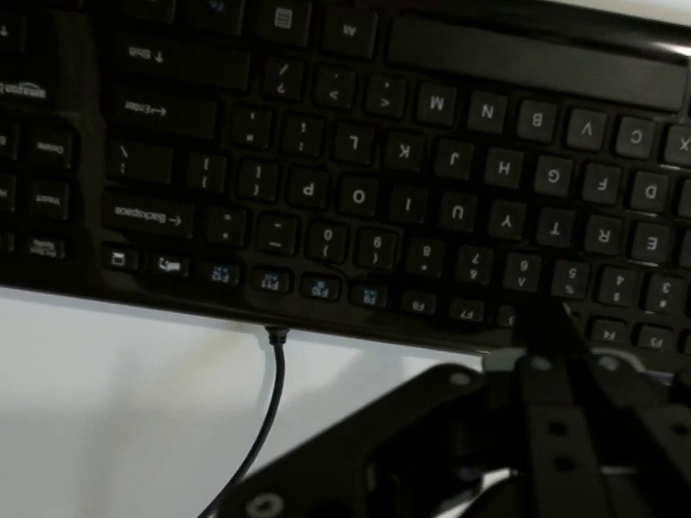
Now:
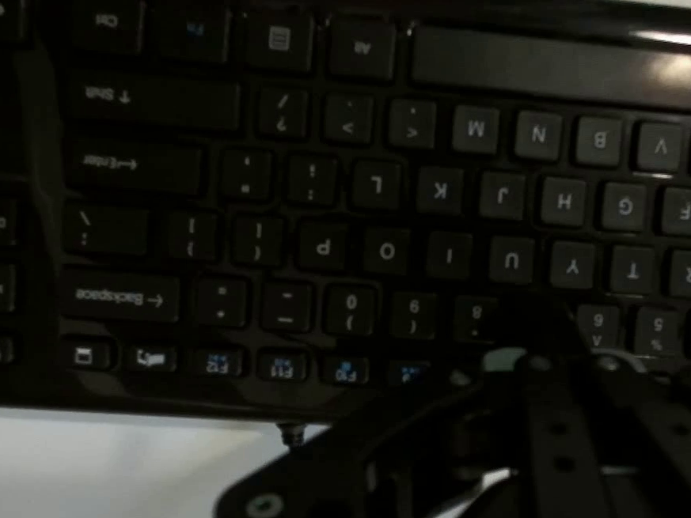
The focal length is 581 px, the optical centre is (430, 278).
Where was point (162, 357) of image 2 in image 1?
[178, 265]
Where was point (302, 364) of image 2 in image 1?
[287, 279]
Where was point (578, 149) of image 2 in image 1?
[519, 126]
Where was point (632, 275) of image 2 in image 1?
[554, 232]
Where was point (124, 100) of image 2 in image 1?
[159, 59]
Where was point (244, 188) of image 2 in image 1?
[249, 137]
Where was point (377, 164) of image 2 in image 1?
[355, 126]
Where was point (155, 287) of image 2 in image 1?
[175, 210]
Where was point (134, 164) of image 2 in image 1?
[163, 112]
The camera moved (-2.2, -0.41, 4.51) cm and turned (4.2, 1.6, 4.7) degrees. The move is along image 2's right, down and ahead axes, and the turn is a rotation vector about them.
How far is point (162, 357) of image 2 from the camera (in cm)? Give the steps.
Match in image 1: (178, 265)
Lens distortion: small
Without the rotation = (178, 265) rotated by (-4.2, -1.6, -4.7) degrees = (159, 329)
Parallax in y = 329 - 357 = -28 px
Pixels from centre = 329 - 278 = 51 px
Depth = (focal length · move down - pixels from centre · move ahead) / parallax = (581 · (-0.41) - 51 · 4.51) / (-28) = (-238.21 - 230.01) / (-28) = -468.22 / (-28) = 16.7 cm
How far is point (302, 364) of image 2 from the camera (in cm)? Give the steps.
Match in image 1: (287, 279)
Lens distortion: small
Without the rotation = (287, 279) rotated by (-4.2, -1.6, -4.7) degrees = (271, 334)
Parallax in x = 271 - 302 = -31 px
Pixels from centre = 271 - 430 = -159 px
Depth = (focal length · move right - pixels from centre · move ahead) / parallax = (581 · (-2.2) - (-159) · 4.51) / (-31) = (-1278.2 - (-717.09)) / (-31) = -561.11 / (-31) = 18.1 cm
